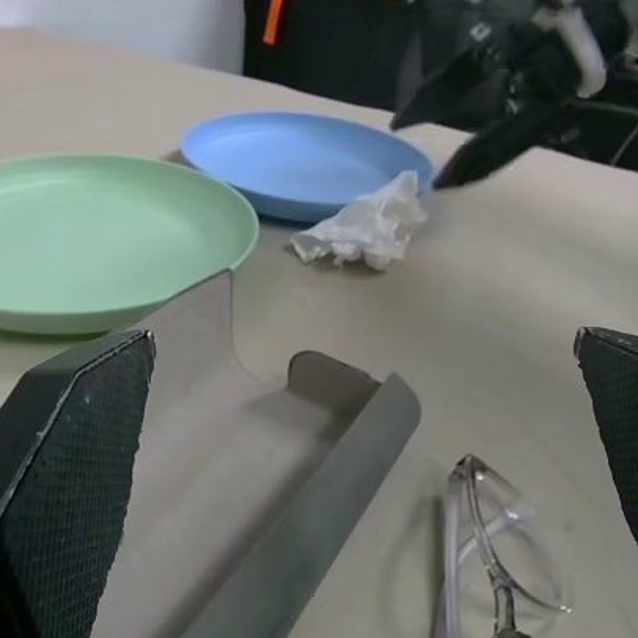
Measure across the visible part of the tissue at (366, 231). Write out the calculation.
True size: about 4.3 cm
Edges: (350, 204), (387, 268)
Size in pixels = sqrt((387 - 350)^2 + (268 - 204)^2) = 74 px
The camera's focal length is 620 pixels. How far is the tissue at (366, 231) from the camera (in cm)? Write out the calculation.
Depth = focal length * true size / size in pixels = 620 * 4.3 / 74 = 36.0 cm
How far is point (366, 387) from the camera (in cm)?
24.1
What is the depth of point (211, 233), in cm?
35.9
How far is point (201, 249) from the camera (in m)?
0.346
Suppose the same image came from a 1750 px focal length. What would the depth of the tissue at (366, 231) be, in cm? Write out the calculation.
Depth = focal length * true size / size in pixels = 1750 * 4.3 / 74 = 101.7 cm
